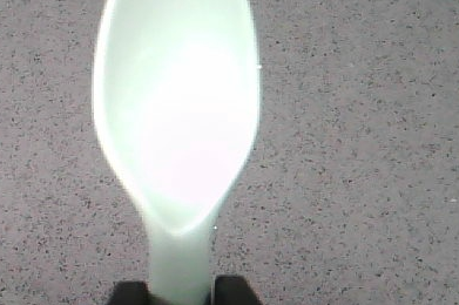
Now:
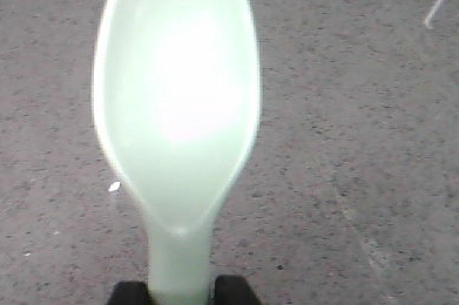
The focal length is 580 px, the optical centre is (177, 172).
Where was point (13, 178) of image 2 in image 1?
[421, 143]
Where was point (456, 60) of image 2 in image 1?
out of view
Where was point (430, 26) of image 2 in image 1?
out of view
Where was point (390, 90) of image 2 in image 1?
out of view
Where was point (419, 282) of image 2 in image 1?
out of view
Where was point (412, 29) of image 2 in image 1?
out of view
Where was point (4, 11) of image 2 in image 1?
out of view
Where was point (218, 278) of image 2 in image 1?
on the gripper
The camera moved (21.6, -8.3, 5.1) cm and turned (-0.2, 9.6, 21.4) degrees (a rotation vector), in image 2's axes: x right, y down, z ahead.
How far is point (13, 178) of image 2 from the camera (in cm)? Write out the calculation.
In image 1: (421, 143)
Lens distortion: small
Without the rotation = (421, 143) rotated by (0.2, -9.6, -21.4) degrees = (290, 77)
Parallax in x = 290 - 13 = 277 px
Pixels from centre = 290 - 177 = 113 px
Depth = (focal length * move right - pixels from centre * move ahead) / parallax = (580 * 21.6 - 113 * 5.1) / 277 = (12528 - 576.3) / 277 = 11951.7 / 277 = 43.1 cm
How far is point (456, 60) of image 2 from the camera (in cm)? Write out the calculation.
In image 1: out of view, so can't triangulate
Estimated depth ≈ 49.0 cm
